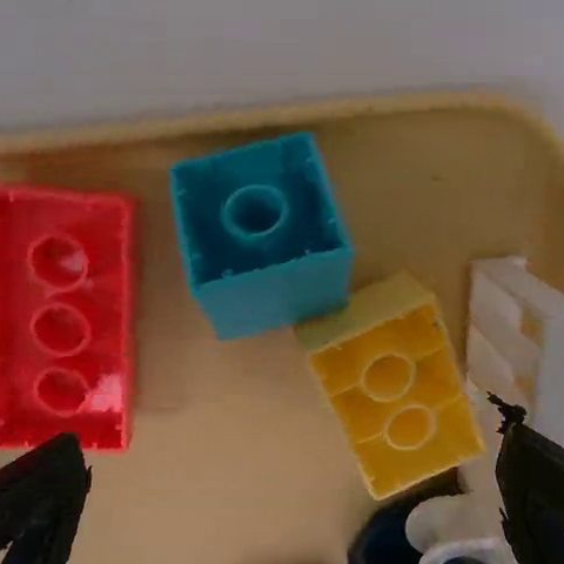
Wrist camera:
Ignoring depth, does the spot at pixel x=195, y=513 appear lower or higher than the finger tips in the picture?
Lower

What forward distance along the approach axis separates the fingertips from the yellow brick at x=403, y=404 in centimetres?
Roughly 1.9 cm

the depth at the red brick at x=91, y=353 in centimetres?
Roughly 11.4 cm

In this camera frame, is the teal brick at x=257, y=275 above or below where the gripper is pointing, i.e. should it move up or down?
Up

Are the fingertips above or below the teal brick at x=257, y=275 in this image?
Below

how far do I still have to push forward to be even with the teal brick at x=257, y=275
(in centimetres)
Roughly 1.4 cm

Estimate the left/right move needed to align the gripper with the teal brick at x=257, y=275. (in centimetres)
0.7 cm to the left

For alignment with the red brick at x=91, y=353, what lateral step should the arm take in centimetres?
5.0 cm to the left

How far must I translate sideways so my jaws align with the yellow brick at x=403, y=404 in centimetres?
2.8 cm to the right

